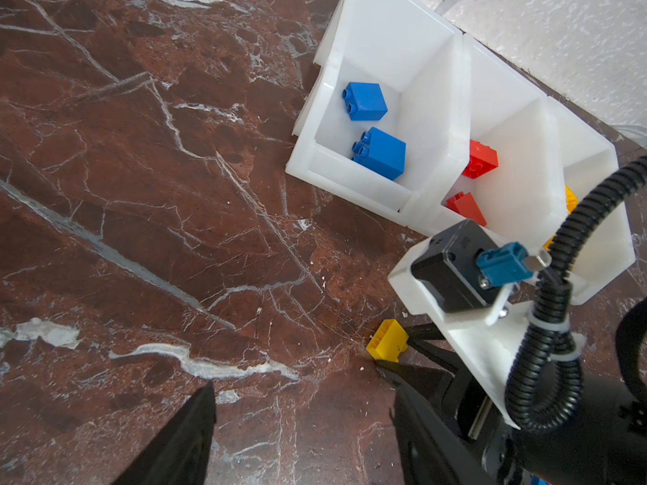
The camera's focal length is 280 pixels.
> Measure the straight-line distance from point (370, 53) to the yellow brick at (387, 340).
27.4 centimeters.
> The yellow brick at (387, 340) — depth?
23.9 centimeters.
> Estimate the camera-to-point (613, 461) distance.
12.8 centimeters.
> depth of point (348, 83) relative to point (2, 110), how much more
13.7 centimeters.
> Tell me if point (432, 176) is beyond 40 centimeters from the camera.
No.
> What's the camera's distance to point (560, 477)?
14.2 centimeters.
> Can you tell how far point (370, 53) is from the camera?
30.6 centimeters.
